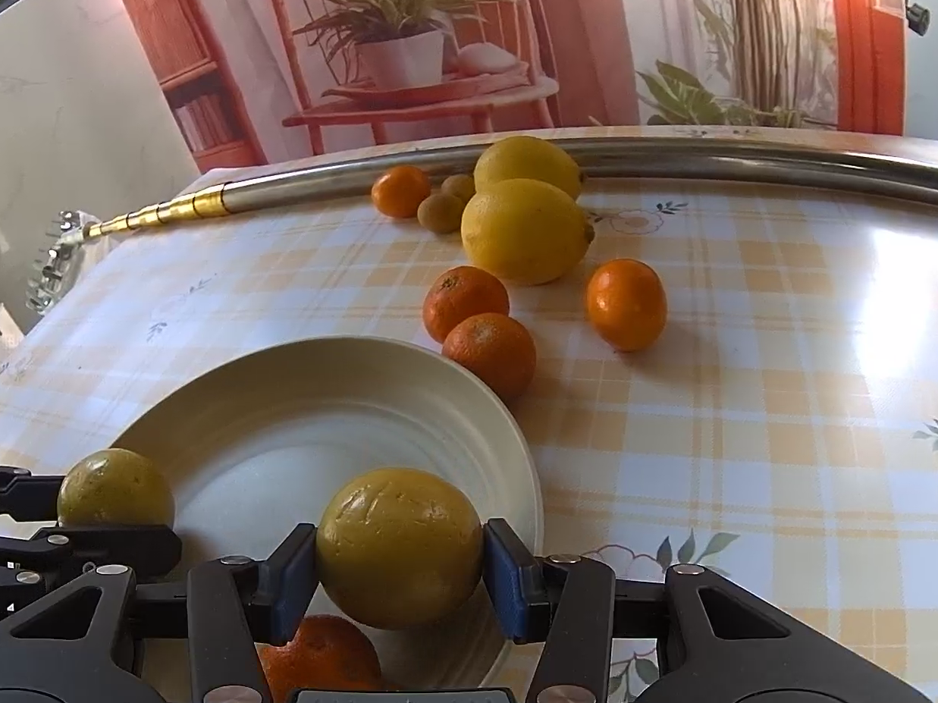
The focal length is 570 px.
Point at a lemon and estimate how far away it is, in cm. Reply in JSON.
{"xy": [525, 232], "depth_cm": 25.0}
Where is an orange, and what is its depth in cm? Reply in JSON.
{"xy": [626, 300], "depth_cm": 21.3}
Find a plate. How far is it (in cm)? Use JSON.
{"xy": [260, 440], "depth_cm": 24.9}
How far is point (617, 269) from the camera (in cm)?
21.9
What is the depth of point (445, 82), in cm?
73.7
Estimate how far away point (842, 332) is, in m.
0.199
